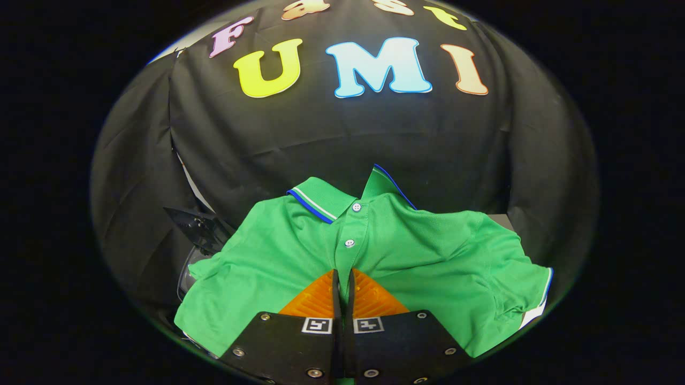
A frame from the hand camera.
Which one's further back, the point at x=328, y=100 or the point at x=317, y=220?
the point at x=328, y=100

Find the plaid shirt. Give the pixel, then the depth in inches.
can't see any plaid shirt

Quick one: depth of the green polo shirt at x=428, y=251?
6.4 inches

